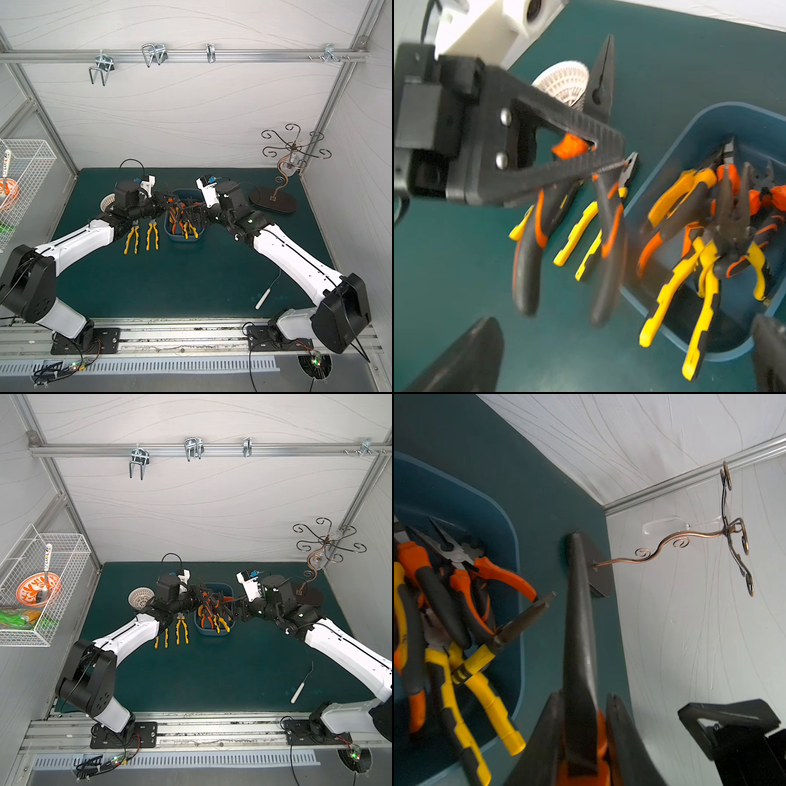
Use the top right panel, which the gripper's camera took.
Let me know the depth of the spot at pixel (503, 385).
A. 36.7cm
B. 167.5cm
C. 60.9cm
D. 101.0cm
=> A
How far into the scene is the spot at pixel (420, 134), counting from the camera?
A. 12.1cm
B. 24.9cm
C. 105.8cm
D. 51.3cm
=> A
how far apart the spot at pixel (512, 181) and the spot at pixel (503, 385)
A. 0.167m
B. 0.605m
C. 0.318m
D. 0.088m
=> C
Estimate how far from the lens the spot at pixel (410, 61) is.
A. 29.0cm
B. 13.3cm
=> B
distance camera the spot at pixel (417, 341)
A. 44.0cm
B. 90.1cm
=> A
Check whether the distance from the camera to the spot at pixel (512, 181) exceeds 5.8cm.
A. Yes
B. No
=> A
